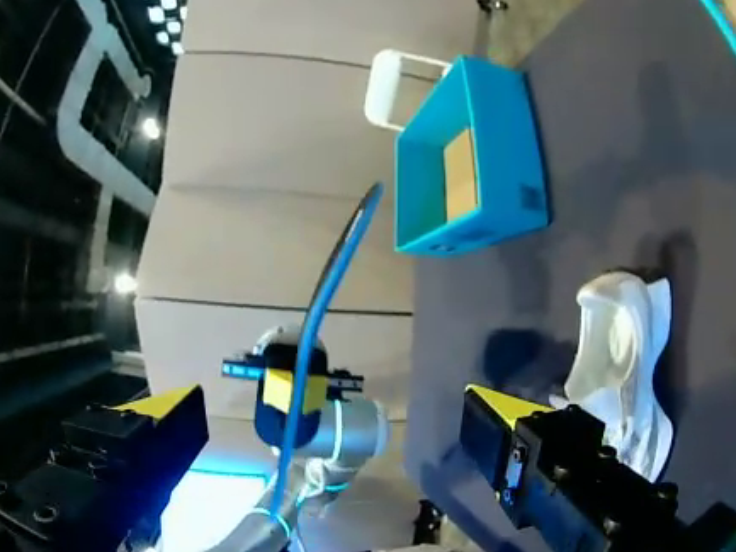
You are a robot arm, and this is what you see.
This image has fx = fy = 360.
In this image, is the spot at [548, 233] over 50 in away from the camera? No
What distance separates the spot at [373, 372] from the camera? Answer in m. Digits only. 1.902
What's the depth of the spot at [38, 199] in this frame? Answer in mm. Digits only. 3128
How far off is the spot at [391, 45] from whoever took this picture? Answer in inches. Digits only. 71.5
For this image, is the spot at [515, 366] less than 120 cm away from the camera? Yes
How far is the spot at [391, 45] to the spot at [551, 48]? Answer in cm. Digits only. 167.0
